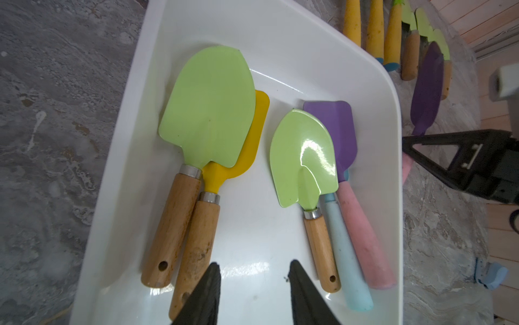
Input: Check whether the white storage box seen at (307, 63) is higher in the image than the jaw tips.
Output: Yes.
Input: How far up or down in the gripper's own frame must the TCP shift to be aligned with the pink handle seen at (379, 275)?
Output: Move the gripper 2.9in down.
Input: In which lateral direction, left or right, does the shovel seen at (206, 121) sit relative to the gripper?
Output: Left for the shovel seen at (206, 121).
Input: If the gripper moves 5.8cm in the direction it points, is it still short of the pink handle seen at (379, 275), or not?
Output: no
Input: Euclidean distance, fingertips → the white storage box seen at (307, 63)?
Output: roughly 7.7in
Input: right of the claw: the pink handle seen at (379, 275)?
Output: yes
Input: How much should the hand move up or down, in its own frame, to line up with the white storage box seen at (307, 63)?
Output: Go 3.6in up.
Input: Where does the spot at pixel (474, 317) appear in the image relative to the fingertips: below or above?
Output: The spot at pixel (474, 317) appears below the fingertips in the image.
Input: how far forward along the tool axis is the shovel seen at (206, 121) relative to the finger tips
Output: 3.5in.
